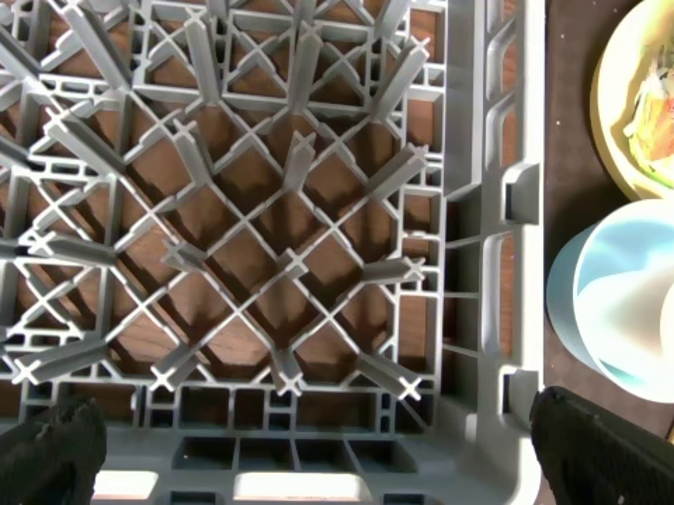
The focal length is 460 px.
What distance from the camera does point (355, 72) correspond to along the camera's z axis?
0.952 feet

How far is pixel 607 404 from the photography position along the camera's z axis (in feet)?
1.042

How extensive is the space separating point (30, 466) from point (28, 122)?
0.846 feet

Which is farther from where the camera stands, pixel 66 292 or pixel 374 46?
pixel 374 46

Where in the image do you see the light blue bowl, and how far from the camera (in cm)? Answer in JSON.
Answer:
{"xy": [566, 292], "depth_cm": 27.2}

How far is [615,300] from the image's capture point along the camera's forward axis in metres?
0.270

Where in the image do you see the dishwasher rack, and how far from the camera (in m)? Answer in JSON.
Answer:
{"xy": [284, 211], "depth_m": 0.288}

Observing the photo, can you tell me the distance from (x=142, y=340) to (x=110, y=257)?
53mm

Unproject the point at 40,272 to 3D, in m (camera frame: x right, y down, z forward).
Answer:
(-0.175, 0.012, 0.258)

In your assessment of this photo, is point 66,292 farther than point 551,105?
No

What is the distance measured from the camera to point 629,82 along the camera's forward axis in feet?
1.078

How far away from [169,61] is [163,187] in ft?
0.263

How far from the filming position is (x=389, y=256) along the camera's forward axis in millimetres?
290

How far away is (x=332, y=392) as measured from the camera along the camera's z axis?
0.930ft

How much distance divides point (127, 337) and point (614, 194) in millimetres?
342

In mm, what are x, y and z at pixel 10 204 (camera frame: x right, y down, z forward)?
(-190, -28, 253)

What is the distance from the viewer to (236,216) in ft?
0.923

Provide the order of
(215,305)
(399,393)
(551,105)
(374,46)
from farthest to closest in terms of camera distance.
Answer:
(551,105), (374,46), (215,305), (399,393)

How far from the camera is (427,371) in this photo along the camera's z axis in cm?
29.3
